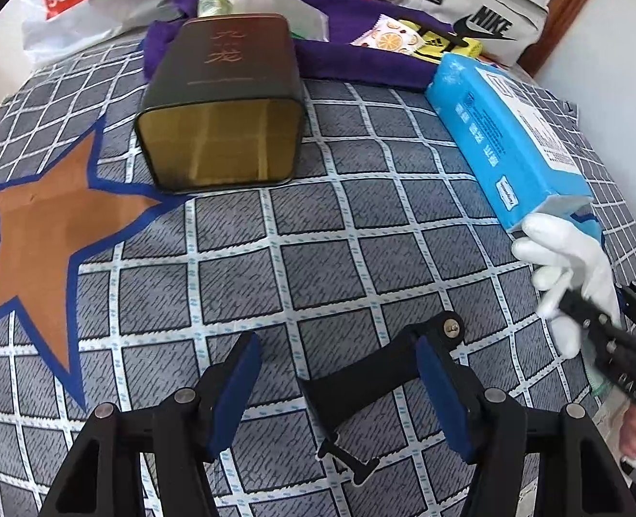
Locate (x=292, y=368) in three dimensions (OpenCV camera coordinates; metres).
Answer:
(-0.012, 0.049, 0.124)

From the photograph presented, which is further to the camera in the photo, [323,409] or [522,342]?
[522,342]

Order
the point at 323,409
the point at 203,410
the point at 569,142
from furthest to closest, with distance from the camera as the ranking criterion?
1. the point at 569,142
2. the point at 323,409
3. the point at 203,410

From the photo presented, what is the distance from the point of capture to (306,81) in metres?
0.216

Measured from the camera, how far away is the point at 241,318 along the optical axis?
129 millimetres

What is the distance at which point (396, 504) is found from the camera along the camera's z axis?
102 mm

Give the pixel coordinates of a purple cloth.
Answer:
(335,56)

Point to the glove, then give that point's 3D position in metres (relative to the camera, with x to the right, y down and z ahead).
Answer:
(571,263), at (0.164, 0.003, 0.140)

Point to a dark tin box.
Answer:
[224,104]

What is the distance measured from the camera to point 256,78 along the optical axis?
114 millimetres

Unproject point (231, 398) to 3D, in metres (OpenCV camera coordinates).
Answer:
(-0.027, 0.042, 0.081)

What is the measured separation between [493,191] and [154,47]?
0.932ft

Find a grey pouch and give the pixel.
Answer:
(469,18)

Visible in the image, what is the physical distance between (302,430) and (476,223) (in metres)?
0.168

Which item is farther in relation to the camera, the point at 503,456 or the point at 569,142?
the point at 569,142

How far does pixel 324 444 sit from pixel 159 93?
0.562 feet

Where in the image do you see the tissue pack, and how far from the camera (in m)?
(503,138), 0.165 m

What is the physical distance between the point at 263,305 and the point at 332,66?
0.649 feet

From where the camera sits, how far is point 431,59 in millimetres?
234

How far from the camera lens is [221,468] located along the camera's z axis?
0.327 ft

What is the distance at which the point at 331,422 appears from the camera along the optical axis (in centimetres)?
11.6

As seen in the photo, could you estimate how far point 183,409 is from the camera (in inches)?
2.66
